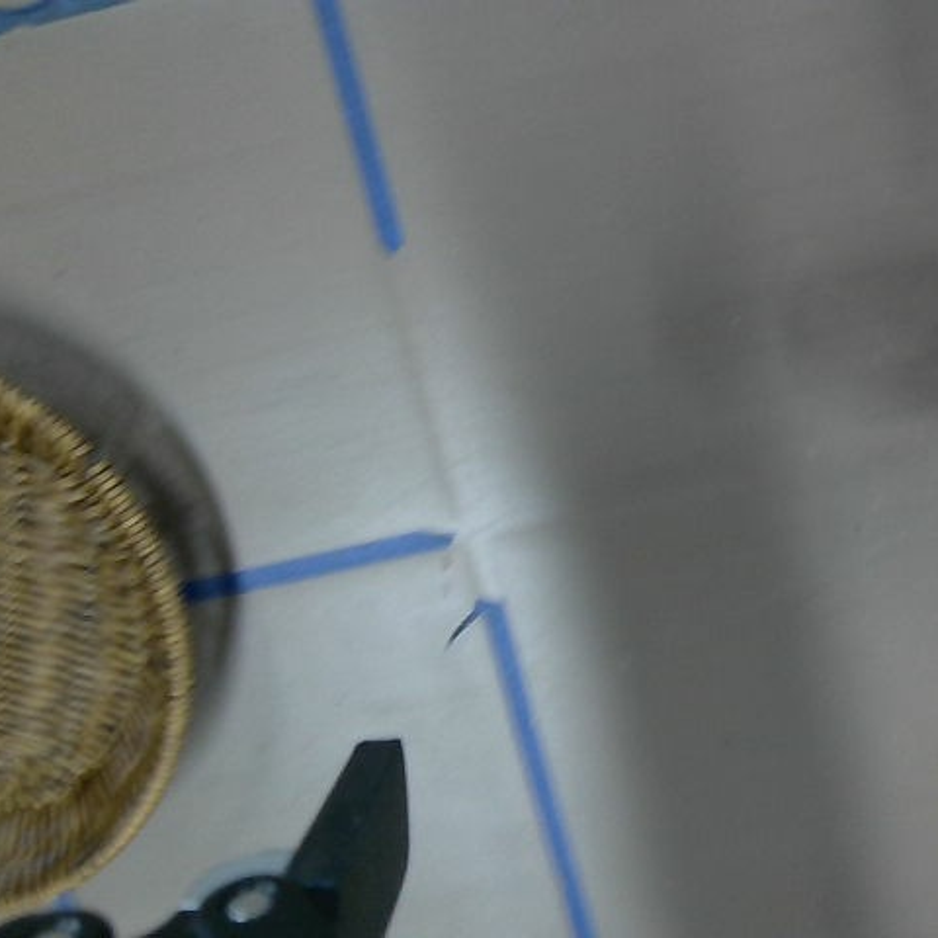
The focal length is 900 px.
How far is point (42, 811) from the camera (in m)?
0.423
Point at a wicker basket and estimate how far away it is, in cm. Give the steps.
Location: (73, 626)
Opposite edges: (75, 432), (75, 884)
Span in pixels = 884 − 432 = 452 px
Real span ≈ 20.2 cm
Depth = focal length × real span ÷ span in pixels = 900 × 20.2 ÷ 452 = 40.2 cm
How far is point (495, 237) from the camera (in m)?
0.395
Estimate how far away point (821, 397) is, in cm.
40.9
